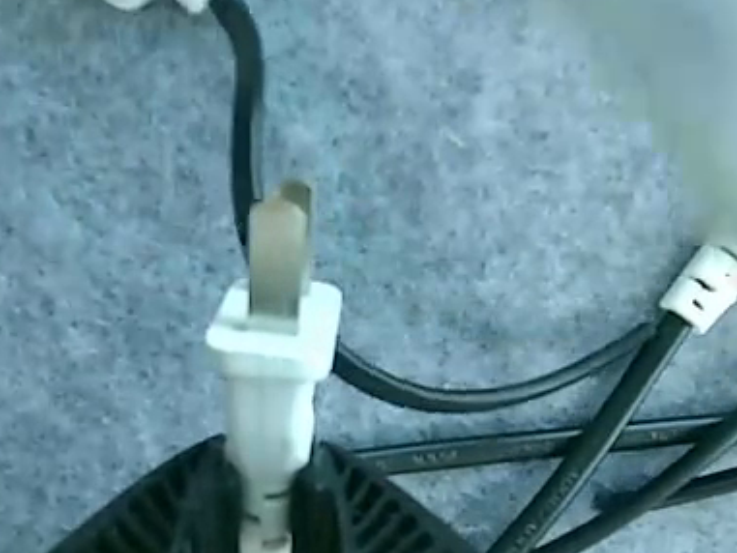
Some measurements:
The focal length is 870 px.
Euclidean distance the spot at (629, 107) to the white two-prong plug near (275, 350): 98 mm
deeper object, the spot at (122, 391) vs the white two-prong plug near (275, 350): the spot at (122, 391)
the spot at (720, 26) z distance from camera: 167 mm
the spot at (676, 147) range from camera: 164 mm
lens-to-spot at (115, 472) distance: 141 mm
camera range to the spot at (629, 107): 162 mm
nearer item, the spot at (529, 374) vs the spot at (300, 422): the spot at (300, 422)
